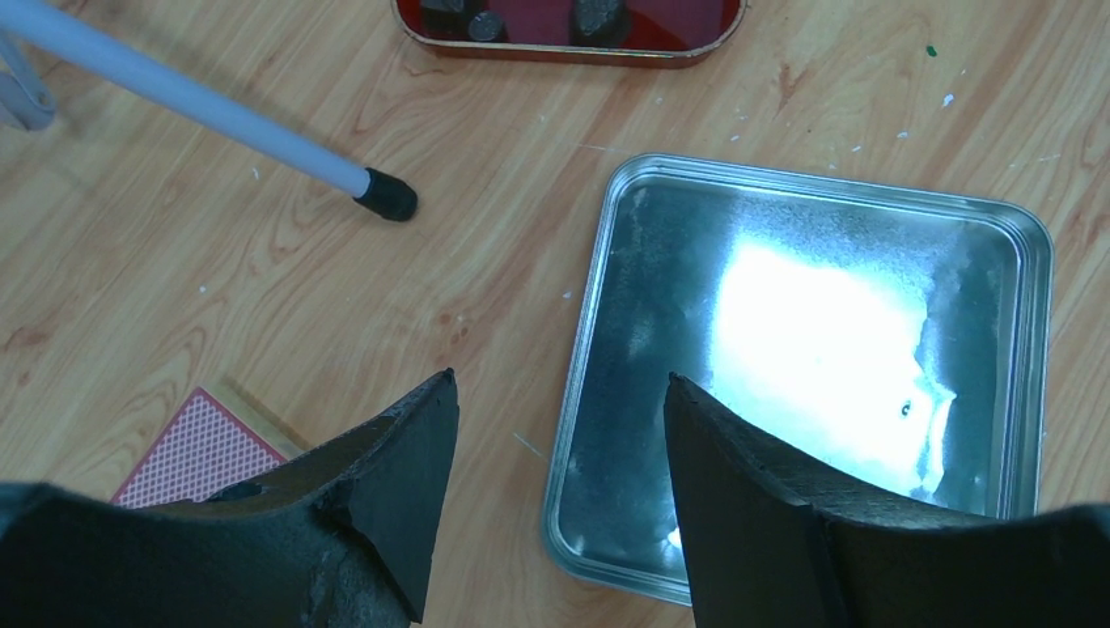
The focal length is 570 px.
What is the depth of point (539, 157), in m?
0.272
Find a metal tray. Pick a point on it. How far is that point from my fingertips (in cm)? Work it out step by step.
Where the fingertips would meet: pixel (560, 385), depth ≈ 14.9 cm
Metal tray: pixel (834, 297), depth ≈ 24.5 cm
Ahead = object depth - fingertip depth = 24.5 - 14.9 = 9.6 cm
Right of the fingertips ≈ 11.8 cm
Down from the fingertips ≈ -2.7 cm
Total distance = √(ahead² + right² + down²) = √(9.6² + 11.8² + (-2.7)²) = 15.4 cm
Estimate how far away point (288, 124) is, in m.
0.291
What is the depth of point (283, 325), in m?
0.273
